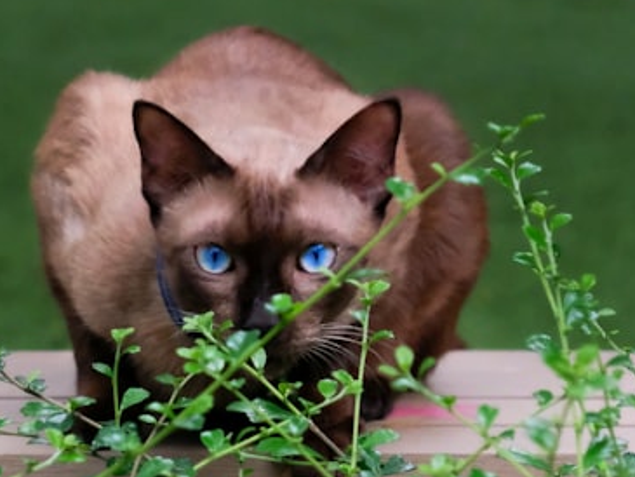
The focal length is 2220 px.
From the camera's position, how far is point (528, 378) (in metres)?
3.57

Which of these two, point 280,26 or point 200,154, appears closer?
point 200,154

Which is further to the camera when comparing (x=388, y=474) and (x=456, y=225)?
(x=456, y=225)

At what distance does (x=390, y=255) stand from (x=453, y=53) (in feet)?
21.0

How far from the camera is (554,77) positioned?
8989 millimetres

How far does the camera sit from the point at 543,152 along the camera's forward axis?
756 centimetres

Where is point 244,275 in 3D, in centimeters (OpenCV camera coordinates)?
(-10, 5, 298)

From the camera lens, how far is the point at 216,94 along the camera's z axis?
137 inches

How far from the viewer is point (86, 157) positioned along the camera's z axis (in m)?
3.42

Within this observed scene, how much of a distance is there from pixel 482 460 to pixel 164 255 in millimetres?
519

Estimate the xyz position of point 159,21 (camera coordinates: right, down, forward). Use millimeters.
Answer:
(-729, -997, 10198)

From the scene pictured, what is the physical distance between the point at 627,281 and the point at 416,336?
8.30ft

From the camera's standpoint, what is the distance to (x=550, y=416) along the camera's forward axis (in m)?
3.11

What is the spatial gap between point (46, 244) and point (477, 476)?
4.44 feet

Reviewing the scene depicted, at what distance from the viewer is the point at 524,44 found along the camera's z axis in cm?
976

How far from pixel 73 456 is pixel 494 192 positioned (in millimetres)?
4123

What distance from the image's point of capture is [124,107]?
11.6ft

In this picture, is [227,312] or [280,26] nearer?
[227,312]

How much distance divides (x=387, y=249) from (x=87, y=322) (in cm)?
44

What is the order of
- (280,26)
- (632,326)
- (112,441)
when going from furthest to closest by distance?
(280,26), (632,326), (112,441)

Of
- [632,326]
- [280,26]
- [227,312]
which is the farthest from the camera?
[280,26]

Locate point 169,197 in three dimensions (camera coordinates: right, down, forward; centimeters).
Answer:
(-20, -6, 304)

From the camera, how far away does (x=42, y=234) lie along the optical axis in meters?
3.52
